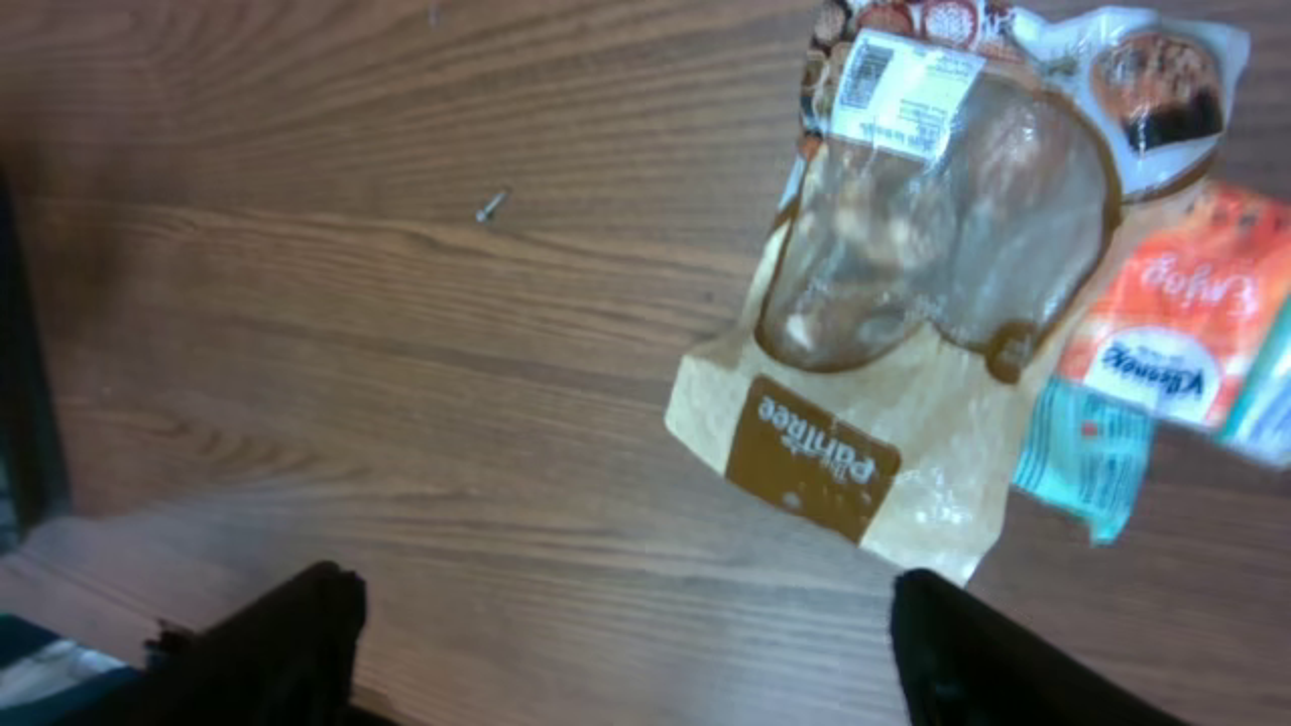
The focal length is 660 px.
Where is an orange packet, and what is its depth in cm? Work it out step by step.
Location: (1162, 349)
Opposite edges: (1137, 402), (1242, 191)
Apparent size = sqrt((1242 - 1137)**2 + (402 - 191)**2) = 236 px
Actual size ~ 7.4 cm
Depth = focal length * actual size / apparent size = 660 * 7.4 / 236 = 20.7 cm
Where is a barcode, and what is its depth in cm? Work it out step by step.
Location: (876, 57)
Opposite edges: (854, 108), (875, 47)
Apparent size = sqrt((875 - 854)**2 + (108 - 47)**2) = 65 px
Actual size ~ 2.3 cm
Depth = focal length * actual size / apparent size = 660 * 2.3 / 65 = 23.4 cm
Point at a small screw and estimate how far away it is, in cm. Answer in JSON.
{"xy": [499, 198], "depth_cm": 35.2}
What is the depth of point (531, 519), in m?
0.39
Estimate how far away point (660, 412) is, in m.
0.35
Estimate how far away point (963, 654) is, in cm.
7.6
